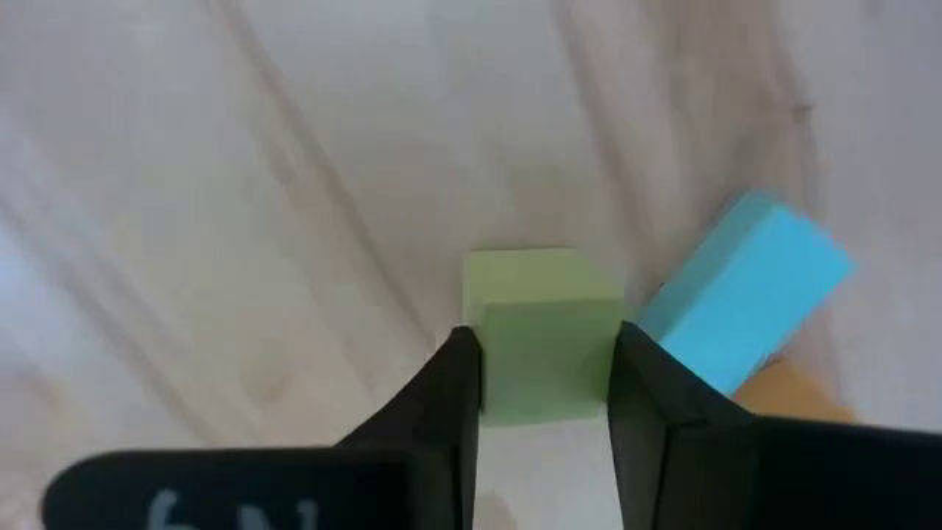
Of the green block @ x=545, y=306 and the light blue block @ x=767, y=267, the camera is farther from the light blue block.
